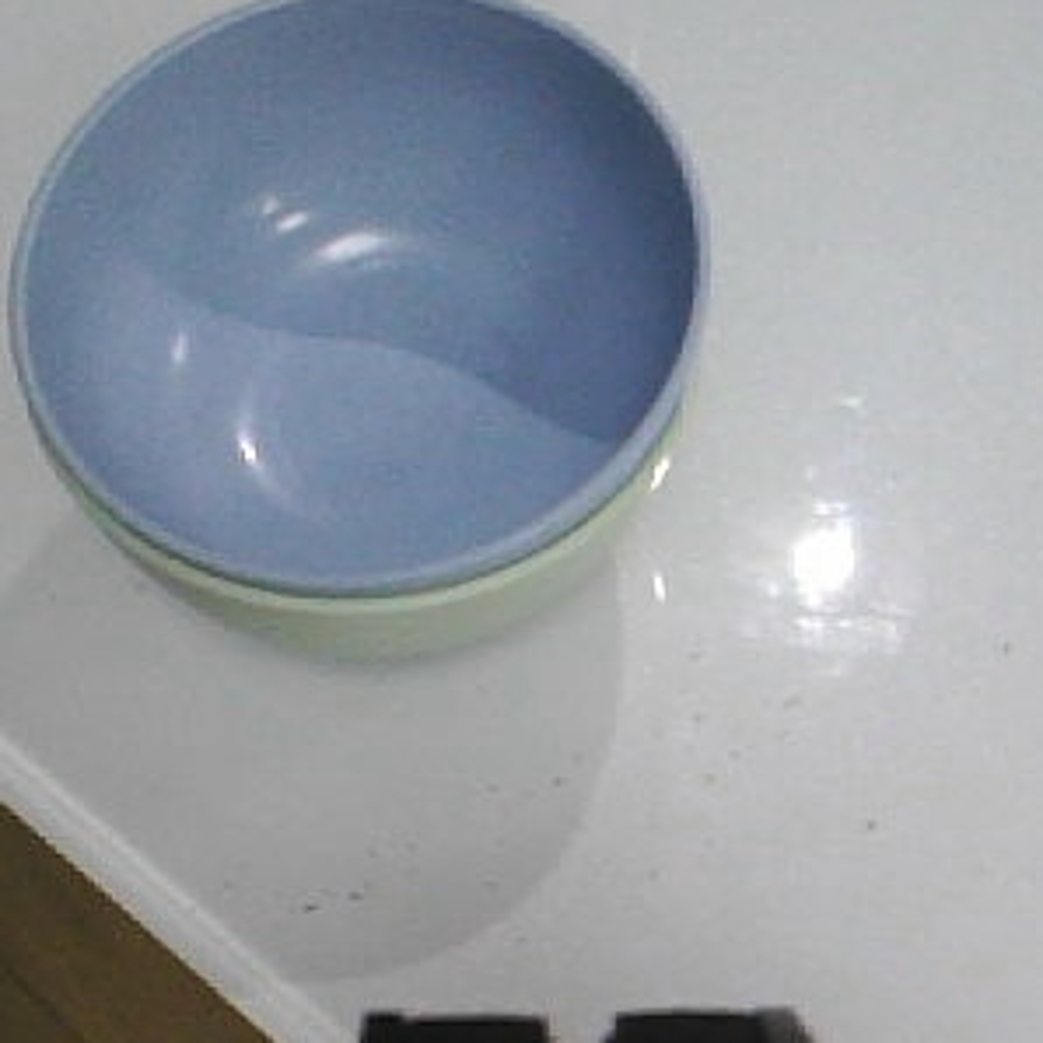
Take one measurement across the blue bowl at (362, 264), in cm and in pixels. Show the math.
True span ≈ 13.2 cm
Edges: (12, 290), (701, 290)
Span in pixels = 701 − 12 = 689 px
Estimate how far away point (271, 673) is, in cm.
37.2
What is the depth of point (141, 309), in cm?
36.5
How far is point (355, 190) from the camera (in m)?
0.382
